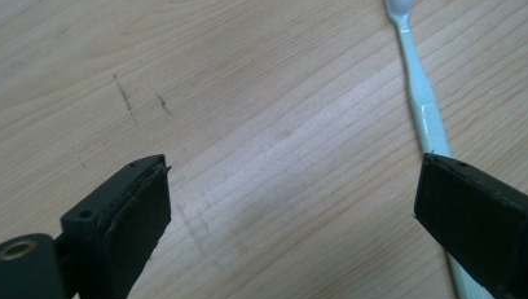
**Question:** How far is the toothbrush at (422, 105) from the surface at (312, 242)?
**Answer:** ~3.8 inches

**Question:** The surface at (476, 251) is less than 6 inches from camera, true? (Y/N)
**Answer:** Y

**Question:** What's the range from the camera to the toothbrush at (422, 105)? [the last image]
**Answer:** ~6.1 inches

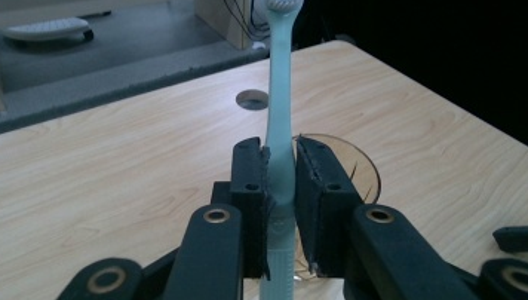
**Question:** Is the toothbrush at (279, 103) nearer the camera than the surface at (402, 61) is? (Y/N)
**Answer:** Y

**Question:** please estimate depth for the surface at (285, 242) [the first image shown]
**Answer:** ~6.0 inches

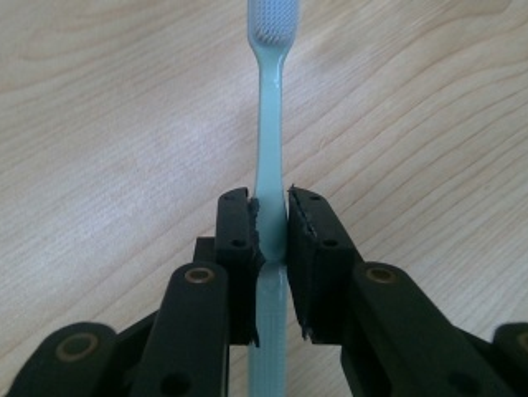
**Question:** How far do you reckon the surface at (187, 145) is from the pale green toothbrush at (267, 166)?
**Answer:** ~2.3 inches

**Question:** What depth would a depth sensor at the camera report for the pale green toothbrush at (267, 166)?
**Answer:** ~4.5 inches

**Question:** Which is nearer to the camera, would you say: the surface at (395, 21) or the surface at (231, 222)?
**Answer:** The surface at (231, 222)

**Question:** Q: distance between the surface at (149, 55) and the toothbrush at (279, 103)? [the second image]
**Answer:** ~72.1 inches

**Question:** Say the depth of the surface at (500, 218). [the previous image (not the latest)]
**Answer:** ~12.9 inches

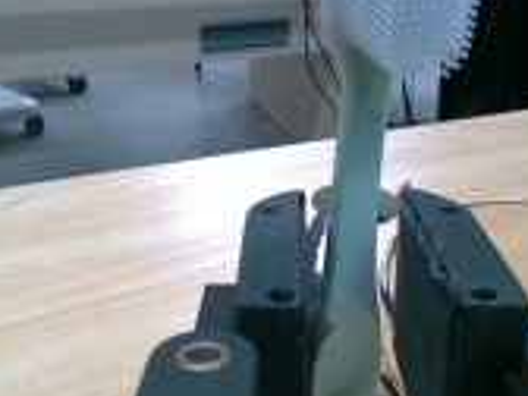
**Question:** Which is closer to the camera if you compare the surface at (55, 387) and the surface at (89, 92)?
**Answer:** The surface at (55, 387)

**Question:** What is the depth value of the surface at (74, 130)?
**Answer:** ~82.2 inches

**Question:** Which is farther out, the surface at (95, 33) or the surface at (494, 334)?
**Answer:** The surface at (95, 33)

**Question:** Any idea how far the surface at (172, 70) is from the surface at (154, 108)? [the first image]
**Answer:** ~1.1 inches

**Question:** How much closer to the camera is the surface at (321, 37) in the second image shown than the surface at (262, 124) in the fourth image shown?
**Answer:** 21.3 inches

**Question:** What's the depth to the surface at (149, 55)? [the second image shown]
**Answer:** ~69.1 inches

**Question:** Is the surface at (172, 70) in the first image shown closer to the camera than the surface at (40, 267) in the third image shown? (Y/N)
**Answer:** N

